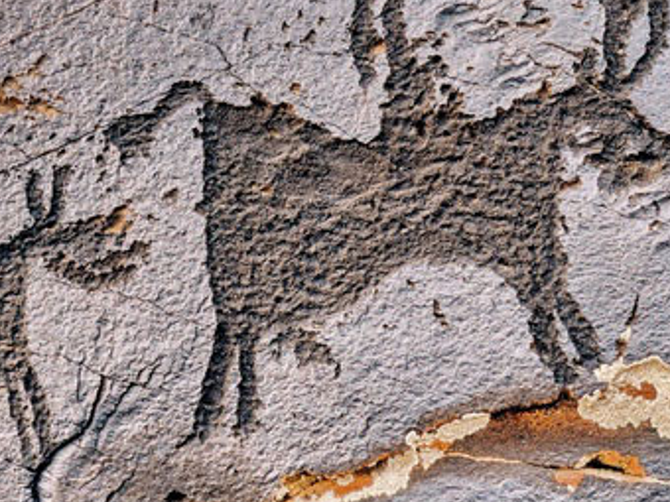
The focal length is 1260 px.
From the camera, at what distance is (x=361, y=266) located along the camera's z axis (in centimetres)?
157

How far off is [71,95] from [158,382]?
0.39 m

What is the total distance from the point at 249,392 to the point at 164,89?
0.40 m

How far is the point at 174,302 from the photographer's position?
1.58 metres

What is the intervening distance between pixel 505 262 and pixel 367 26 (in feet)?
1.14

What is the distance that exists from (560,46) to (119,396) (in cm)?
71

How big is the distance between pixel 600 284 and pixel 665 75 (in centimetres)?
27

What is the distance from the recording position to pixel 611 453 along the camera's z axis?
5.05ft

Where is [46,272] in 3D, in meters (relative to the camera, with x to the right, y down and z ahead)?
(-0.37, 0.03, 1.59)

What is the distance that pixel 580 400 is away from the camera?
5.11 feet

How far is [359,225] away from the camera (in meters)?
1.58

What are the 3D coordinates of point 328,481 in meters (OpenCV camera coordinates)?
(-0.01, 0.28, 1.56)

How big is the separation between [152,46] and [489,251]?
503 mm

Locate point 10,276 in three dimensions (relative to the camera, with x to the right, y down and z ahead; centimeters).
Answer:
(-42, 3, 159)

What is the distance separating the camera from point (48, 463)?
1.56 metres

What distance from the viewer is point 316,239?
158cm

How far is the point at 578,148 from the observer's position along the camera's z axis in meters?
1.59

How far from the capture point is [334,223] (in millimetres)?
1582
